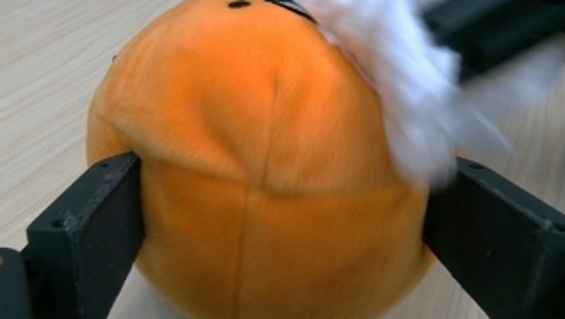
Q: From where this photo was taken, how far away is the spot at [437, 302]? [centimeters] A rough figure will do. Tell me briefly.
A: The estimated depth of the spot at [437, 302] from the camera is 16 centimeters.
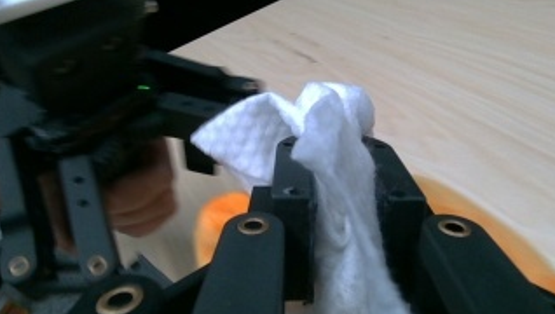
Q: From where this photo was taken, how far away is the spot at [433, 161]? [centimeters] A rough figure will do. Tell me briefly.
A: The estimated depth of the spot at [433, 161] from the camera is 27 centimeters.
